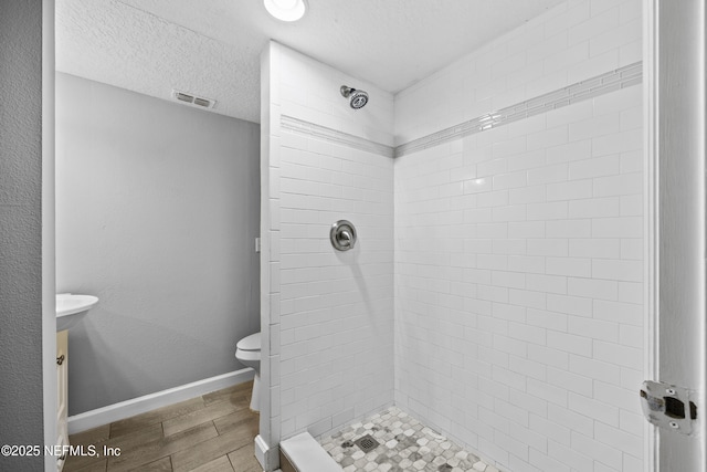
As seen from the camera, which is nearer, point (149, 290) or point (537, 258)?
point (537, 258)

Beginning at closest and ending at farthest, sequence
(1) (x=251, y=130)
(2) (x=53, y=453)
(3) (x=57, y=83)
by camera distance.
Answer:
1. (2) (x=53, y=453)
2. (3) (x=57, y=83)
3. (1) (x=251, y=130)

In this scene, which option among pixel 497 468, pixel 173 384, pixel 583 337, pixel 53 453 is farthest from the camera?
pixel 173 384

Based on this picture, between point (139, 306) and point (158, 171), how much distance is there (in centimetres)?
96

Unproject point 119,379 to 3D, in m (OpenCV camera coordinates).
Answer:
(-1.56, 0.96, 2.03)

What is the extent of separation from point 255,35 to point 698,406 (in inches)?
79.3

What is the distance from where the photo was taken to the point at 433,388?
1885mm

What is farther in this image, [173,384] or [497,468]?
[173,384]

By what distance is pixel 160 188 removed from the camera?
2.21 metres

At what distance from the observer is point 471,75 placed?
1728mm

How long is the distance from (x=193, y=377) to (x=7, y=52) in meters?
2.20

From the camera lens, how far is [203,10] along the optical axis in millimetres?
1433

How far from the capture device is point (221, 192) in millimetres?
2486

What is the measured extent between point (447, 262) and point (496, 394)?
0.73 metres

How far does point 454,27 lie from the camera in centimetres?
154

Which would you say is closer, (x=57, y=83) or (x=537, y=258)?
(x=537, y=258)

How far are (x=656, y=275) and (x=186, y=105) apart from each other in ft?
9.03

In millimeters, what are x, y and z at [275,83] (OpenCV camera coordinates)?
(-422, -826, 1646)

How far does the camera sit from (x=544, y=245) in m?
1.41

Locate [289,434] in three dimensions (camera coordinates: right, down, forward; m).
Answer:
(-0.35, 1.08, 1.65)

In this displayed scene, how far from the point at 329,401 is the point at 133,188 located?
76.1 inches

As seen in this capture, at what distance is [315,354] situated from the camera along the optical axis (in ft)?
5.80

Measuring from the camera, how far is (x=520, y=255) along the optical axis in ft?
4.89
